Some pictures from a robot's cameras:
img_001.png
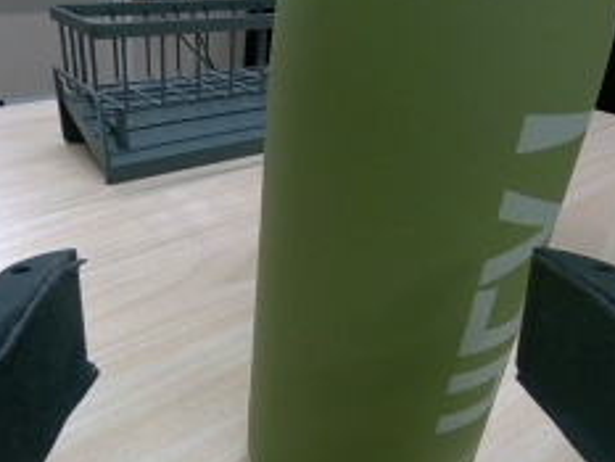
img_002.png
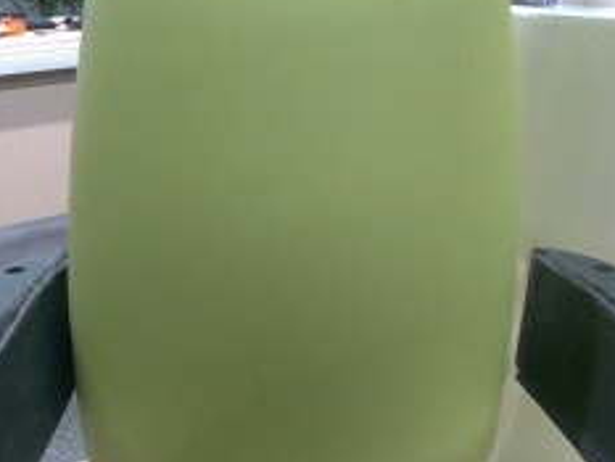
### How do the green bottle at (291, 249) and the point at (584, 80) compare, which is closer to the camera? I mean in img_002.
The green bottle at (291, 249) is closer to the camera.

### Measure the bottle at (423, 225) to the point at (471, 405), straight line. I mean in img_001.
Roughly 2.1 in.

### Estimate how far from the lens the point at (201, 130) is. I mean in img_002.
2.2 in or so.

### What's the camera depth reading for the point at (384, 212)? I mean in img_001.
It's roughly 4.4 in from the lens.

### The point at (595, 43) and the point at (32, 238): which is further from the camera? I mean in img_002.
The point at (32, 238) is deeper.

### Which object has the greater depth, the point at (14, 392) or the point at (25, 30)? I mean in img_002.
The point at (25, 30) is further away.

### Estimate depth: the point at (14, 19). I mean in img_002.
Maybe 52.4 in.

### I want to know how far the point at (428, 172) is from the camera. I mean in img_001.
4.2 in, roughly.

